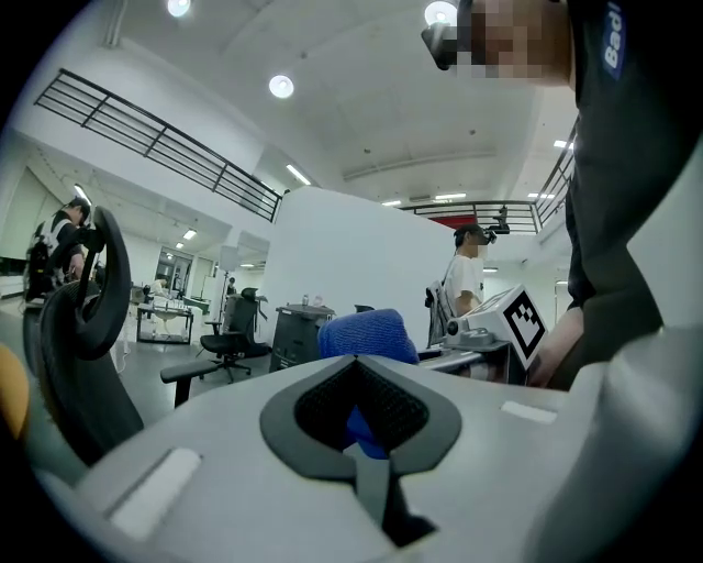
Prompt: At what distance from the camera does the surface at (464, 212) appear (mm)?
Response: Around 3434 millimeters

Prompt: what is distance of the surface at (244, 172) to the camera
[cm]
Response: Around 292.4 centimeters

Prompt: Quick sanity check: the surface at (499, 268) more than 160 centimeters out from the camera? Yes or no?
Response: Yes

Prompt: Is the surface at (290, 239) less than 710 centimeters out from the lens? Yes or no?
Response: Yes

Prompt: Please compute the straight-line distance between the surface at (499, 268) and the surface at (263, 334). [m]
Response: Around 5.910 meters

